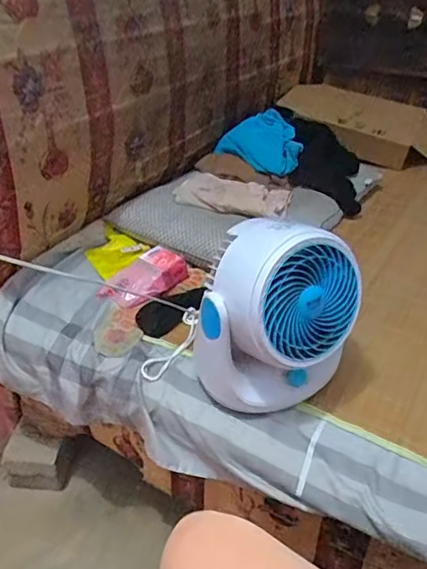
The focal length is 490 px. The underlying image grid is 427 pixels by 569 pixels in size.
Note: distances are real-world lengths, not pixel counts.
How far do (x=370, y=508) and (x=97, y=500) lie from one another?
0.598 metres

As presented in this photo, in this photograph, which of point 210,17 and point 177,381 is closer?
point 177,381

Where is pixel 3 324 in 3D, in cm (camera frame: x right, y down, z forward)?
(-37.1, 7.1, 87.3)

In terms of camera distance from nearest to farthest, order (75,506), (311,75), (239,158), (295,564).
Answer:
(295,564), (75,506), (239,158), (311,75)

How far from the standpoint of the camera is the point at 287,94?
63.46 inches

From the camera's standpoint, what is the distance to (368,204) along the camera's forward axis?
1.246 meters

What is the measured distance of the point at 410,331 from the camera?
0.882 metres

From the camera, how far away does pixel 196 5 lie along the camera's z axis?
1033mm

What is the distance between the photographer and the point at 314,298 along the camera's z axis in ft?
2.097

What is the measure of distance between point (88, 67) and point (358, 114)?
984 millimetres

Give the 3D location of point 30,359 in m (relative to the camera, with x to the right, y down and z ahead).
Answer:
(-0.309, 0.127, 0.834)

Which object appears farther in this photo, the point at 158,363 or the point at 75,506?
the point at 75,506

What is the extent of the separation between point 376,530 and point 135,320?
49.5 centimetres

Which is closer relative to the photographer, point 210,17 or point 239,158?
point 210,17

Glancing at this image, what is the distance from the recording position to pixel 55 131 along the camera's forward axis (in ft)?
2.795

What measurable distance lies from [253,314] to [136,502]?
64.7 cm

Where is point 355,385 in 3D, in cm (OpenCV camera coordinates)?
(21.9, 15.6, 75.6)

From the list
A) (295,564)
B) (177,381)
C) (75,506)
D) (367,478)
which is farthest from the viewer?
(75,506)

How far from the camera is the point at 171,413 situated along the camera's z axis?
2.413ft

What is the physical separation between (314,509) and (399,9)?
1.436 m

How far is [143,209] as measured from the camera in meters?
1.090

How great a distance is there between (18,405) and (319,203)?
803mm

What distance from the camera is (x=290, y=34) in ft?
4.488
